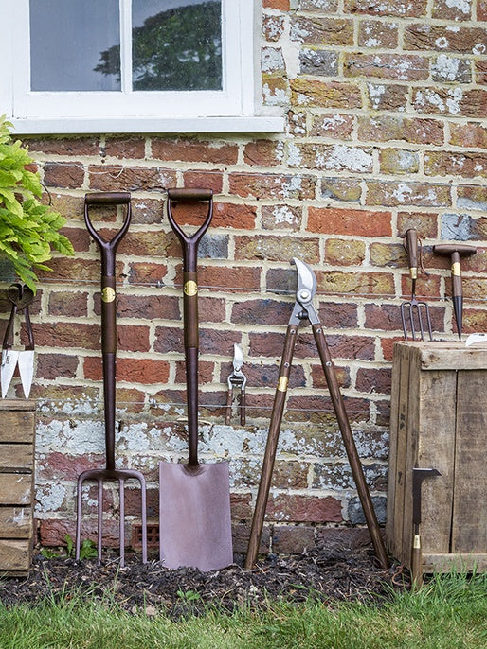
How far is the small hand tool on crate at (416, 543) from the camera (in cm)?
255.3
